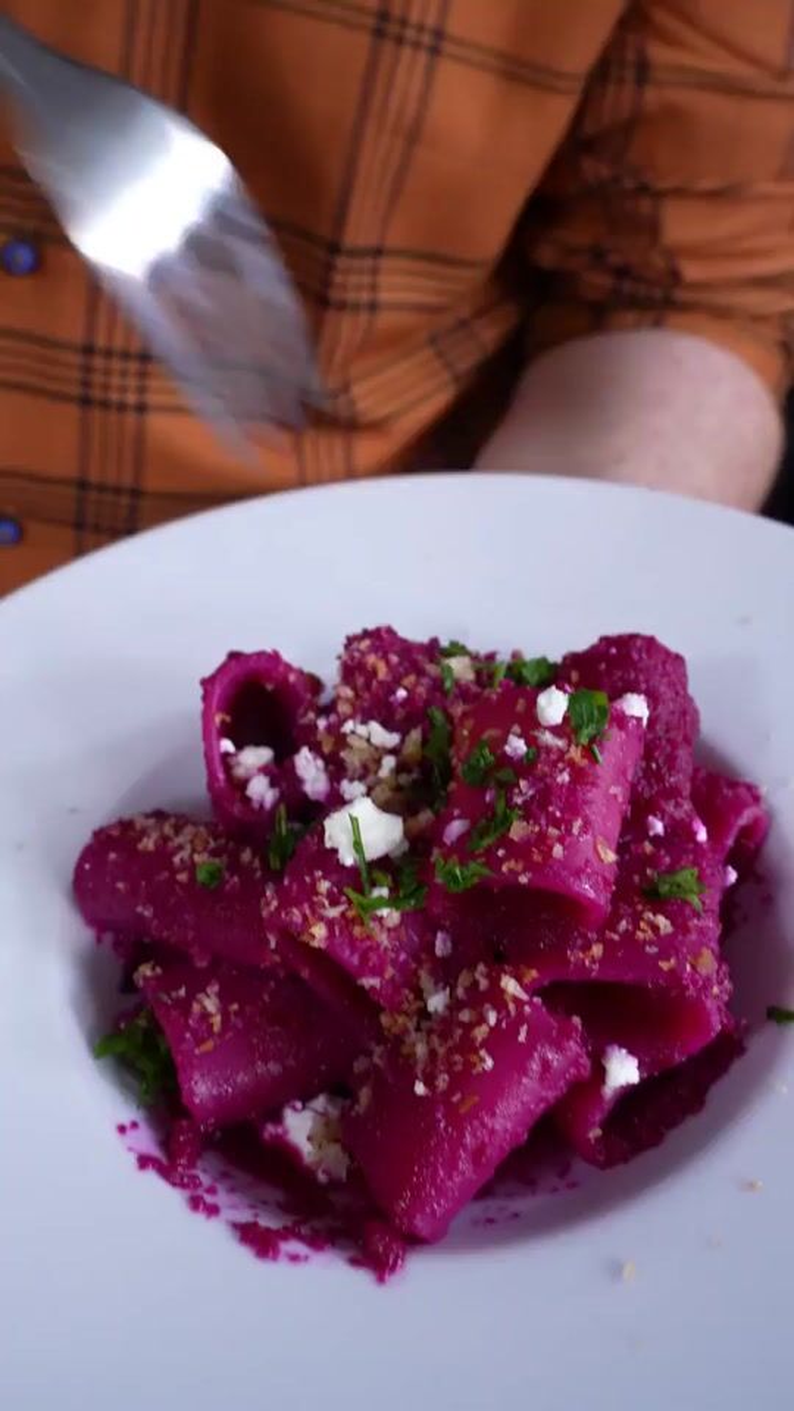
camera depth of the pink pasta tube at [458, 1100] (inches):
16
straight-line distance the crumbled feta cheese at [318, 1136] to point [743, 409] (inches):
11
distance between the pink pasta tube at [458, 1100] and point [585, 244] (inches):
12
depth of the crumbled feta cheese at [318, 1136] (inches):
17
